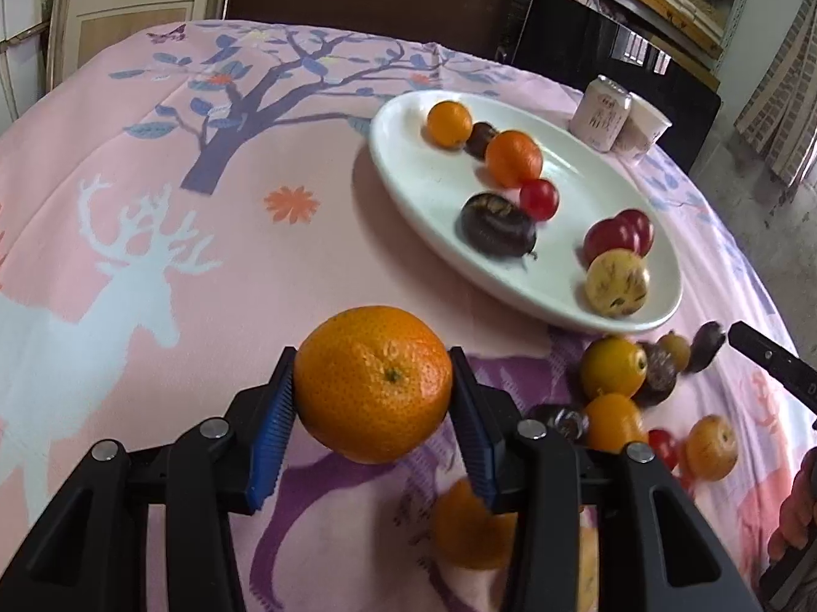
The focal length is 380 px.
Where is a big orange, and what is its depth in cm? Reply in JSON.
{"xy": [371, 373], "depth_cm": 9.1}
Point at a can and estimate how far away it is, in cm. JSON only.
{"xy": [600, 115], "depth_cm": 37.7}
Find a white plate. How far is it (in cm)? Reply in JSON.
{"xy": [430, 182], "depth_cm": 24.8}
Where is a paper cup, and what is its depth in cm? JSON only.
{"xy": [645, 124], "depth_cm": 36.6}
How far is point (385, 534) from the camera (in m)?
0.113
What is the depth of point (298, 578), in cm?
9.5
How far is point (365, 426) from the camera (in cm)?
8.8
